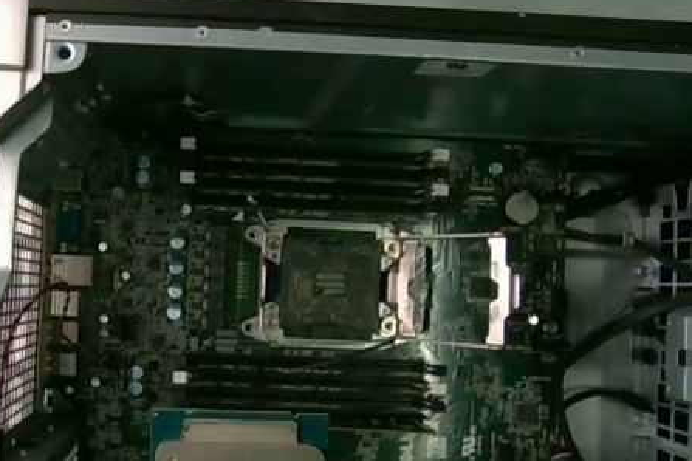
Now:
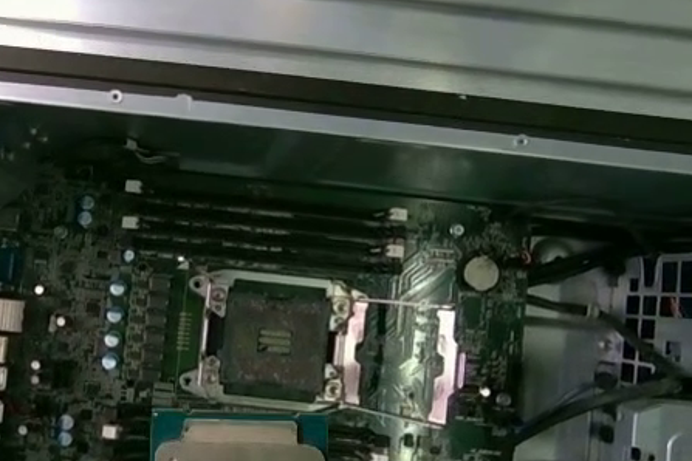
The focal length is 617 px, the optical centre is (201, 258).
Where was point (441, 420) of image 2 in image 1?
[499, 341]
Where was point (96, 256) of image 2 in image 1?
[154, 213]
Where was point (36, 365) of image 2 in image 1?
[104, 319]
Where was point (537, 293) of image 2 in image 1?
[575, 226]
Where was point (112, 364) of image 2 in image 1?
[176, 314]
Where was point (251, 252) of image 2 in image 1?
[301, 201]
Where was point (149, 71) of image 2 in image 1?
[231, 8]
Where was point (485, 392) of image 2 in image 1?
[533, 319]
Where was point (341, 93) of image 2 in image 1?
[409, 18]
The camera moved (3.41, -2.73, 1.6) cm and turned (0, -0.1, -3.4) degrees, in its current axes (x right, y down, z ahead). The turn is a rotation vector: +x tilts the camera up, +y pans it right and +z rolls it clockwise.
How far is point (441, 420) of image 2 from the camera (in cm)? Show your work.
Same point in image 1: (499, 341)
Lens distortion: small
Without the rotation = (499, 341) rotated by (0, 0.1, 3.4) degrees = (495, 359)
Disparity in y = 359 - 420 = -61 px
Pixels from centre = 359 - 258 = 101 px
Depth = (focal length · move down - pixels from centre · move ahead) / disparity = (617 · (-2.73) - 101 · 1.6) / (-61) = (-1684.41 - 161.6) / (-61) = -1846.01 / (-61) = 30.3 cm
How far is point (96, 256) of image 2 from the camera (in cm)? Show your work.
Same point in image 1: (154, 213)
Lens distortion: small
Without the rotation = (154, 213) rotated by (0, 0.1, 3.4) degrees = (158, 210)
Disparity in x = 158 - 96 = 62 px
Pixels from centre = 158 - 201 = -43 px
Depth = (focal length · move right - pixels from centre · move ahead) / disparity = (617 · 3.41 - (-43) · 1.6) / 62 = (2103.97 - (-68.8)) / 62 = 2172.77 / 62 = 35.0 cm
